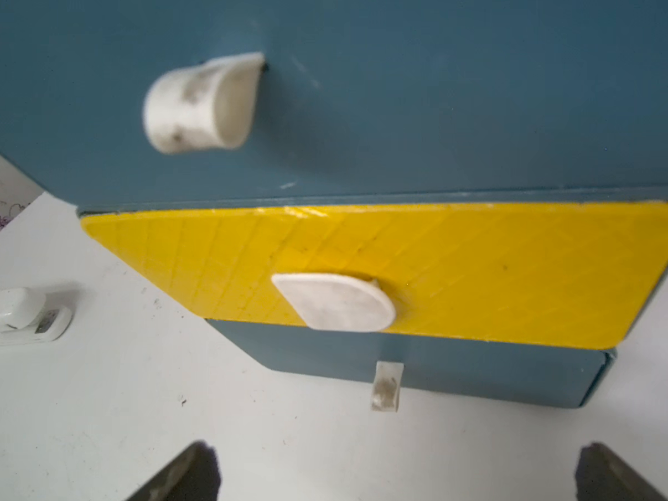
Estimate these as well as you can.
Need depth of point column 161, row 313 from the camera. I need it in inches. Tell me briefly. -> The camera is separated from point column 161, row 313 by 12.6 in.
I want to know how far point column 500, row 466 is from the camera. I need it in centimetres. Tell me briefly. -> Point column 500, row 466 is at a depth of 17.4 cm.
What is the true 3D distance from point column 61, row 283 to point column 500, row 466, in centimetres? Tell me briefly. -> The distance from point column 61, row 283 to point column 500, row 466 is 40.0 cm.
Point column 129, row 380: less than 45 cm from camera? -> Yes.
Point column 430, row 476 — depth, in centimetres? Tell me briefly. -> The camera sees point column 430, row 476 at a depth of 18.4 cm.
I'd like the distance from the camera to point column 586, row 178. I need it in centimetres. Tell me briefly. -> Point column 586, row 178 has a depth from the camera of 7.2 cm.
